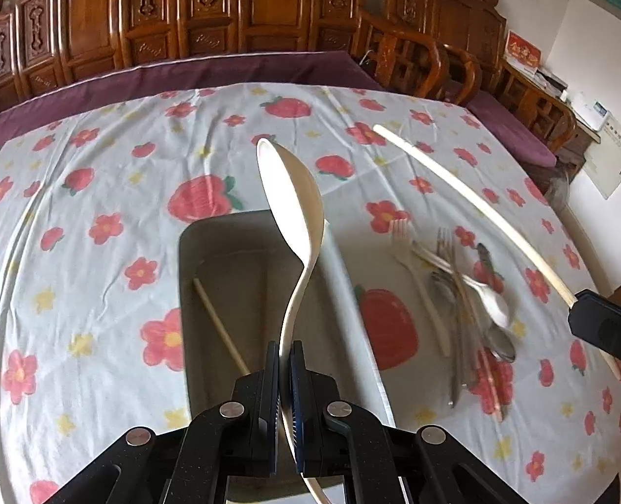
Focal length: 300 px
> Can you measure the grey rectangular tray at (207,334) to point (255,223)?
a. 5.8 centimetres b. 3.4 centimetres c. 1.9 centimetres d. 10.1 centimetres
d
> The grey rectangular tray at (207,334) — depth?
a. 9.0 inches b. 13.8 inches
a
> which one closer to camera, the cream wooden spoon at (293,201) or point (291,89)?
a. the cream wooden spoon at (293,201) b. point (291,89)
a
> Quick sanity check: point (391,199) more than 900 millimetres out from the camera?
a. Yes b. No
b
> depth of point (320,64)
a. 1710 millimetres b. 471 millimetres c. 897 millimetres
c
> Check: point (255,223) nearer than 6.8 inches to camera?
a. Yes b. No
b
